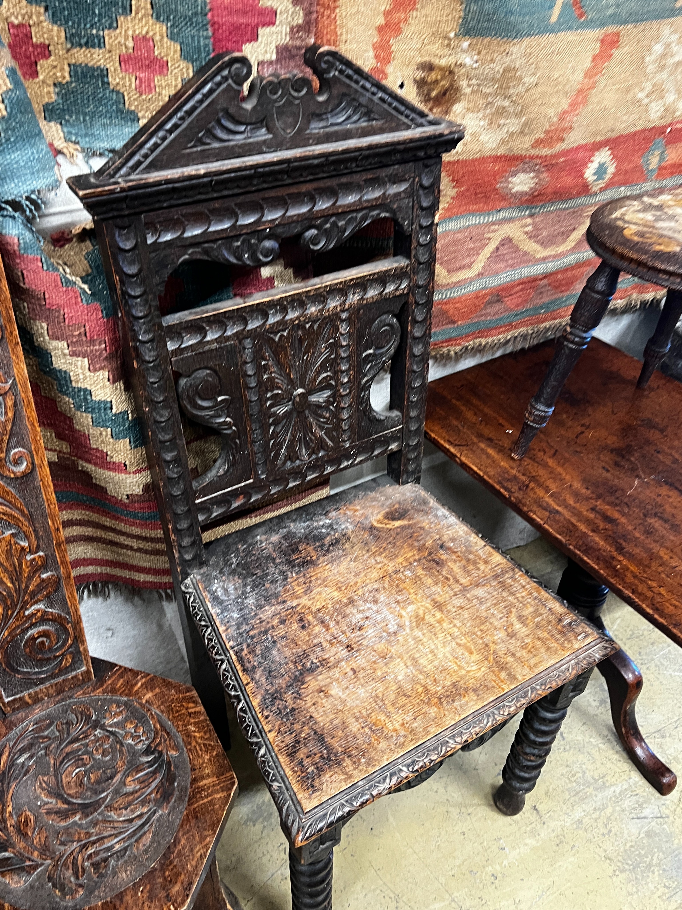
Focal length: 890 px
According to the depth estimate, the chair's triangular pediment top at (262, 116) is 103.2 cm from the camera.
